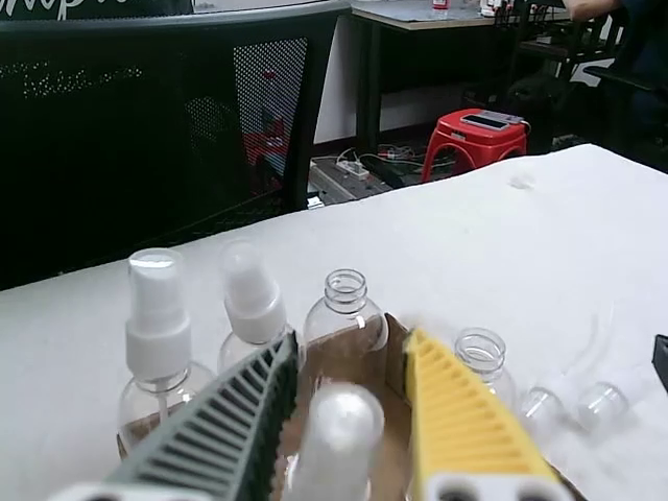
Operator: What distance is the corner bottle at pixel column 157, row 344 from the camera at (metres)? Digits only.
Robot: 0.167
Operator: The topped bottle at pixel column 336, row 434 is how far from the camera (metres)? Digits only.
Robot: 0.109
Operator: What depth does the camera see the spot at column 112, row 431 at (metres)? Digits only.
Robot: 0.279
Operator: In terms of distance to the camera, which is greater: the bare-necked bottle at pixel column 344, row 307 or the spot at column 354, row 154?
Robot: spot at column 354, row 154
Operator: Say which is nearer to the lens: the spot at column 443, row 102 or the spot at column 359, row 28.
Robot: spot at column 359, row 28
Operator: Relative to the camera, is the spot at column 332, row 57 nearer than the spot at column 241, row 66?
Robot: no
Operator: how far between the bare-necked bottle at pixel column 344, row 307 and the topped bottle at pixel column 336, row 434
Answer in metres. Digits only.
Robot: 0.104
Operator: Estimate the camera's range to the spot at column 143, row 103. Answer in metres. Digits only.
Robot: 0.479
